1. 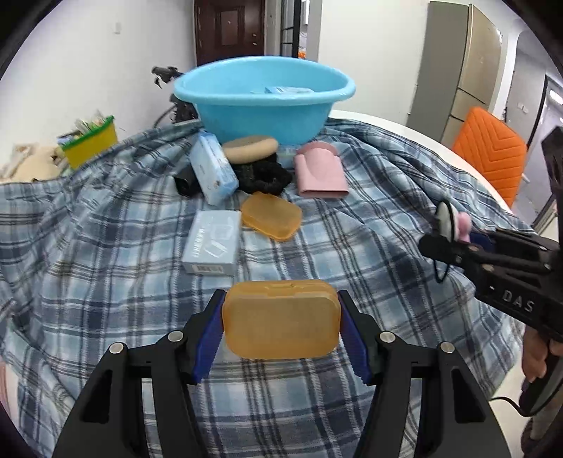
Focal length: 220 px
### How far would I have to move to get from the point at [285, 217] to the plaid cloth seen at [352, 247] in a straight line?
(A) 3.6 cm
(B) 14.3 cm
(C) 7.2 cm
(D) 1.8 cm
(C) 7.2 cm

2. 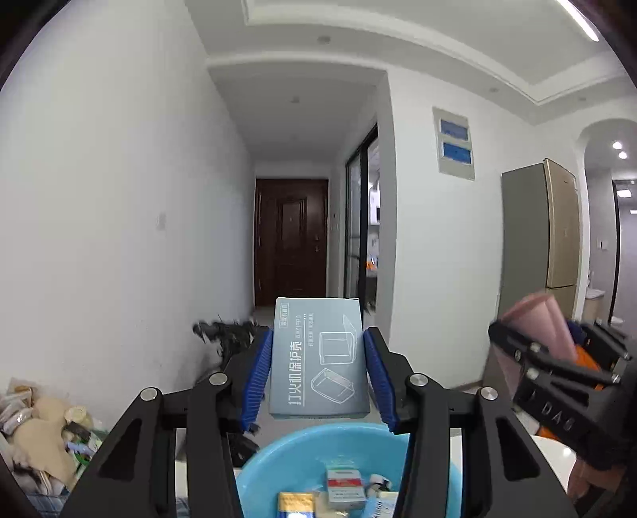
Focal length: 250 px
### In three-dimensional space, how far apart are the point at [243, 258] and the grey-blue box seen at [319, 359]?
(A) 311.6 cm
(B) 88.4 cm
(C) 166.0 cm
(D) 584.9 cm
(A) 311.6 cm

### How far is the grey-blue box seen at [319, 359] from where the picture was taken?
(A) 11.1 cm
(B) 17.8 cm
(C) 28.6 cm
(A) 11.1 cm

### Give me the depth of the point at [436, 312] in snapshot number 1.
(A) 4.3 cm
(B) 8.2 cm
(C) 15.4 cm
(C) 15.4 cm

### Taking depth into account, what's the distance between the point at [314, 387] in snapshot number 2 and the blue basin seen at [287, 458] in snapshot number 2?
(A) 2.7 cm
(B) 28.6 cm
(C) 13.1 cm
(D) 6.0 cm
(B) 28.6 cm

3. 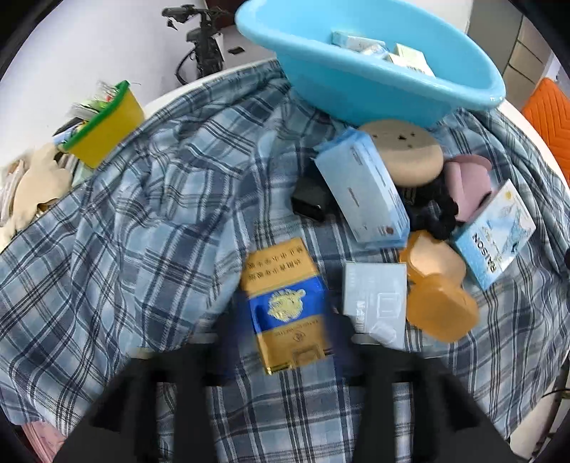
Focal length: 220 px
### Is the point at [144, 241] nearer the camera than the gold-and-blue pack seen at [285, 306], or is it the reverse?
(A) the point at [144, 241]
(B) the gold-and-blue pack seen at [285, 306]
(B) the gold-and-blue pack seen at [285, 306]

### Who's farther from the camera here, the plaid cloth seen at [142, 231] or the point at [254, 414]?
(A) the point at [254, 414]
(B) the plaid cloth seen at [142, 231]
(B) the plaid cloth seen at [142, 231]

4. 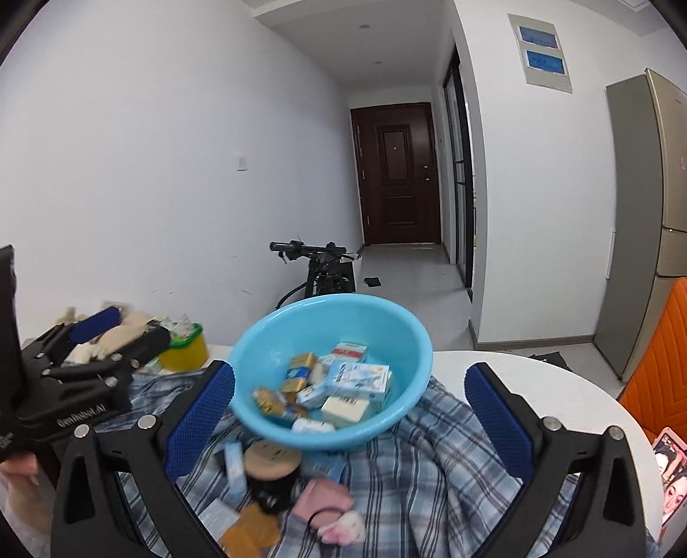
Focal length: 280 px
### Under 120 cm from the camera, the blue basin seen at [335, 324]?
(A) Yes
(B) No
(A) Yes

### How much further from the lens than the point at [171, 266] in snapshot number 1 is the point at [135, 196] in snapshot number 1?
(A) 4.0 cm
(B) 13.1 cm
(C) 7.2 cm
(A) 4.0 cm

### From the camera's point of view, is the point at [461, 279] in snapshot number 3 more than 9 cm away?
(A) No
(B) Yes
(B) Yes

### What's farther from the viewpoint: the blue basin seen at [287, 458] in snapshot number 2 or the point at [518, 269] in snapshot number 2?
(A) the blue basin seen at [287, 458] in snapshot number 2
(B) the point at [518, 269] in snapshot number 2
(B) the point at [518, 269] in snapshot number 2

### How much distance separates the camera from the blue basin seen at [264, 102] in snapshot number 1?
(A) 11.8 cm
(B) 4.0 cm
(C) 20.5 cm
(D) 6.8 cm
(C) 20.5 cm

